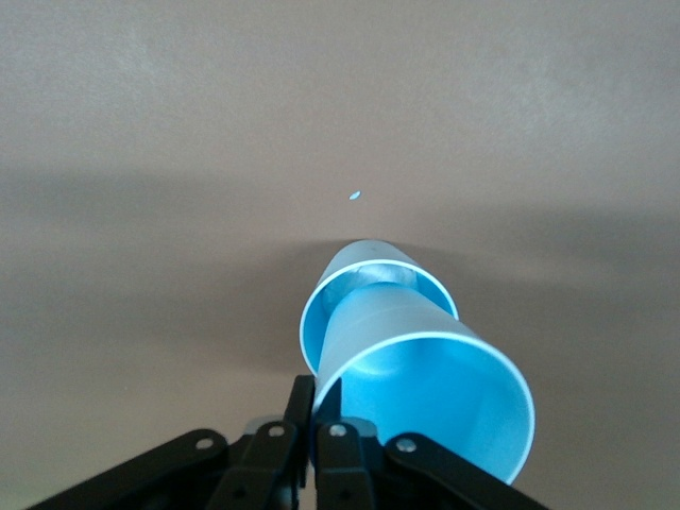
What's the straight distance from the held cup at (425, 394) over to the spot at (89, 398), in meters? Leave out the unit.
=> 0.250
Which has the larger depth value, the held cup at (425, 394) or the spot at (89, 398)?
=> spot at (89, 398)
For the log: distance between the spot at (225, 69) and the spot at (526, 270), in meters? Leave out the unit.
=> 0.224
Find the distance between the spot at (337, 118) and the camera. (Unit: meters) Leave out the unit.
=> 0.244
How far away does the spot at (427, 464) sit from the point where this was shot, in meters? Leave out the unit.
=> 0.102
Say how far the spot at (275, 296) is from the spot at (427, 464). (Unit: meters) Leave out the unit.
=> 0.188
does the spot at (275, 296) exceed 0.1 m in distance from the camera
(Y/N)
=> Y
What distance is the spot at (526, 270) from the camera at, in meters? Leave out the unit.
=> 0.269
